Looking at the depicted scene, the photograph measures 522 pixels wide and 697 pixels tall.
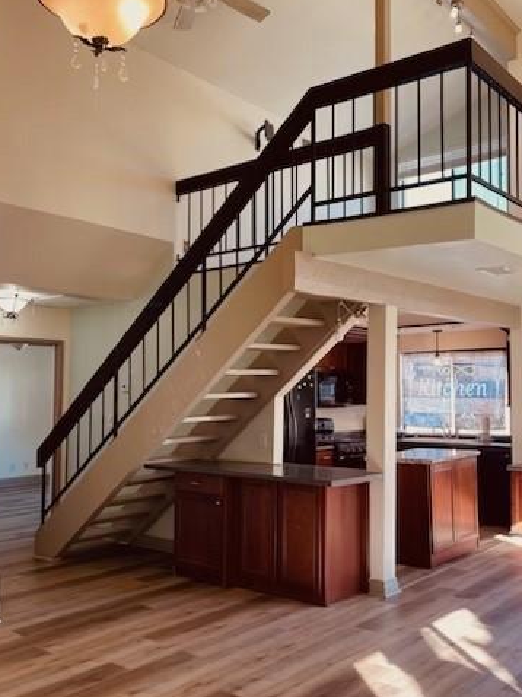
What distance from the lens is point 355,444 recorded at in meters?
9.44

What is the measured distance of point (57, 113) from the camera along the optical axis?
607 cm

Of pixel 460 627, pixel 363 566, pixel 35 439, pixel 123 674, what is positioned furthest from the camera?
pixel 35 439

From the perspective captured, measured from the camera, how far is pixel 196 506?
5.86 metres

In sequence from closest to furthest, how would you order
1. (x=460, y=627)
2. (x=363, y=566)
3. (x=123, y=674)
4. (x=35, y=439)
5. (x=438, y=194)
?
(x=123, y=674), (x=460, y=627), (x=363, y=566), (x=438, y=194), (x=35, y=439)

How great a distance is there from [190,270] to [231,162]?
304 cm

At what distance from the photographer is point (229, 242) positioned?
7425 millimetres

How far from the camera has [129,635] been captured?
4.53 metres

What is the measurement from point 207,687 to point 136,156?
4715mm

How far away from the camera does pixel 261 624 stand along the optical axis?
474 centimetres

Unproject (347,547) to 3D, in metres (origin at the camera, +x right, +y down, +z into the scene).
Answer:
(0.66, 1.50, 5.32)

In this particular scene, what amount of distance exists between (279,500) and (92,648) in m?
1.72

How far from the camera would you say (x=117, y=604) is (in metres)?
5.17

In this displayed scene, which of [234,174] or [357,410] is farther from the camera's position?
[357,410]

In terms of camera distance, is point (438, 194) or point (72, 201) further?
point (438, 194)

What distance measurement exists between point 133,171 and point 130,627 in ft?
13.2

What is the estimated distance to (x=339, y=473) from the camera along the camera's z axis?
5.40 metres

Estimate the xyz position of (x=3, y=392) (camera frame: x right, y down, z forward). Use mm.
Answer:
(-4063, 705, 11404)

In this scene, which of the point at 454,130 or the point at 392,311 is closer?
the point at 392,311

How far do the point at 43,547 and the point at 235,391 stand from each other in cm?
231

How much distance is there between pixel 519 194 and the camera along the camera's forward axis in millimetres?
7280

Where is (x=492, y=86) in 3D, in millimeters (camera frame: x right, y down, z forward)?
(1371, -1552, 4180)

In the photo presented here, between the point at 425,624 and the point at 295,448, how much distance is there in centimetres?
381
